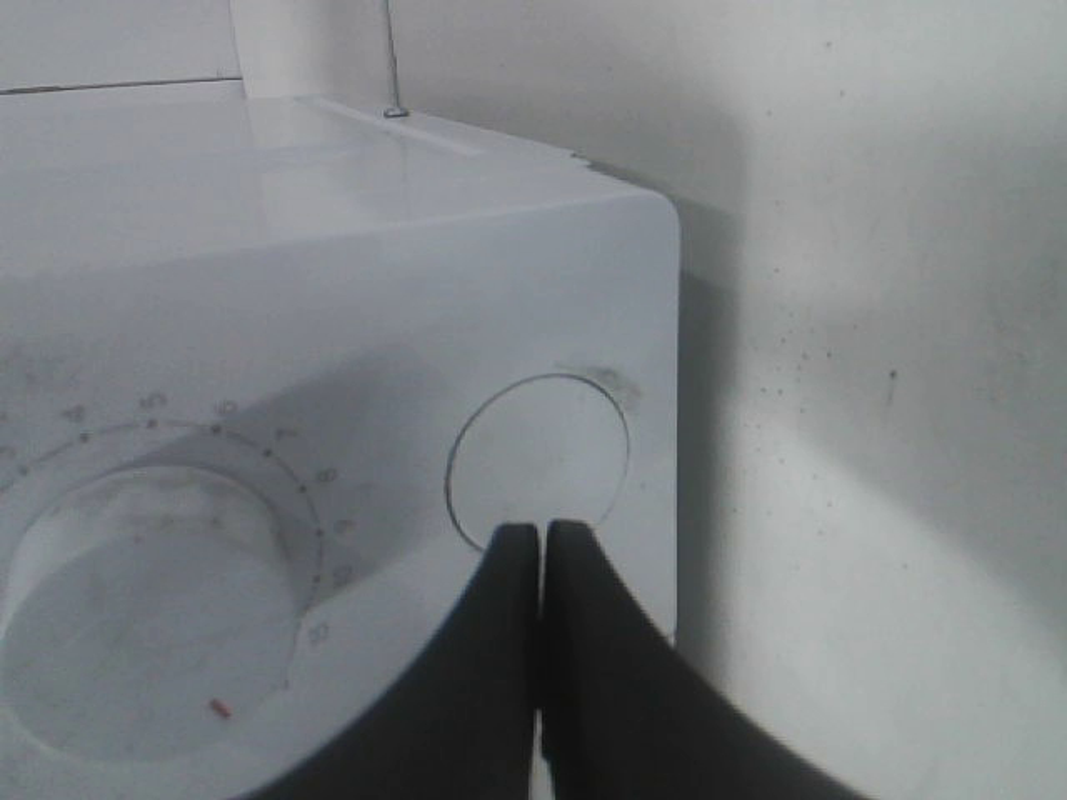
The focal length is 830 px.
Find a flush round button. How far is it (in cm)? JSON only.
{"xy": [542, 454], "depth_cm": 14.6}
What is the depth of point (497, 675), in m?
0.079
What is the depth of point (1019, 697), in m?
0.117
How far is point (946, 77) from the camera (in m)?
0.111
